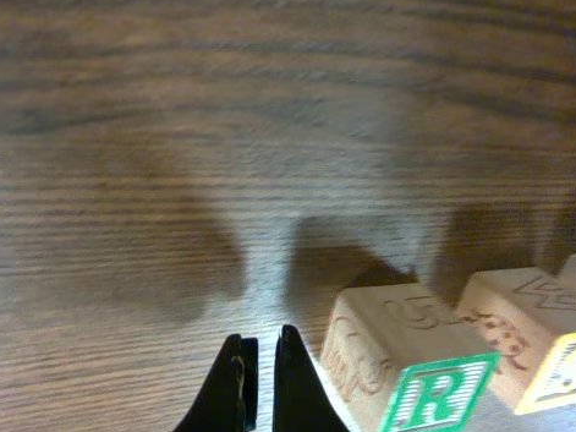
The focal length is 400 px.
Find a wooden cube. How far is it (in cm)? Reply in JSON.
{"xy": [410, 362], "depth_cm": 9.2}
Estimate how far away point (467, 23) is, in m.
0.092
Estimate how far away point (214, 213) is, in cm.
9.4
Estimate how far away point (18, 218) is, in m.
0.081
